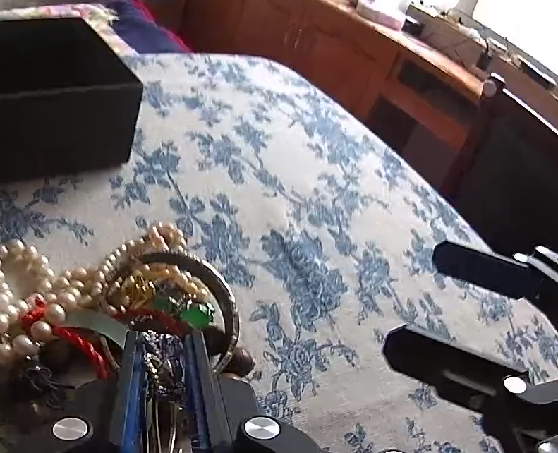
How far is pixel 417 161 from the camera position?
5.632ft

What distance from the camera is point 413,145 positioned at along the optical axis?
1.698 metres

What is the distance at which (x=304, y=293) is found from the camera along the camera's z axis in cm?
23.4

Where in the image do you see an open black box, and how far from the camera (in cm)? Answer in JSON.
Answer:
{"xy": [22, 103], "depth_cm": 17.7}

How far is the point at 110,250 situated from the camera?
0.202 m

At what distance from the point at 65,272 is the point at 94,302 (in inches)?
1.03

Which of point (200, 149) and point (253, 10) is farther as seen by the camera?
point (253, 10)

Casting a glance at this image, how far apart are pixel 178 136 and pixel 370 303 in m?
0.173

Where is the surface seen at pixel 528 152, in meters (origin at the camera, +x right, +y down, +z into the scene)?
(0.464, -0.131, 0.689)

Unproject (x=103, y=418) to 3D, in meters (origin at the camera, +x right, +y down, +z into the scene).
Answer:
(-0.033, 0.039, 0.075)

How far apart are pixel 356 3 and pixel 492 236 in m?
1.107

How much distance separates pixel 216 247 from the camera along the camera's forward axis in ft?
0.764

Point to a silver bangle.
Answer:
[223, 293]

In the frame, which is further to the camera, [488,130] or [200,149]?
[488,130]

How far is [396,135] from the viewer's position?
160.7cm

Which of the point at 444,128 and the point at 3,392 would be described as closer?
the point at 3,392

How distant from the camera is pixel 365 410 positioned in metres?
0.194

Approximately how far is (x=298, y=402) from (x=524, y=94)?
4.990 ft

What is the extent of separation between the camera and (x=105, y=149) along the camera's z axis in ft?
0.763
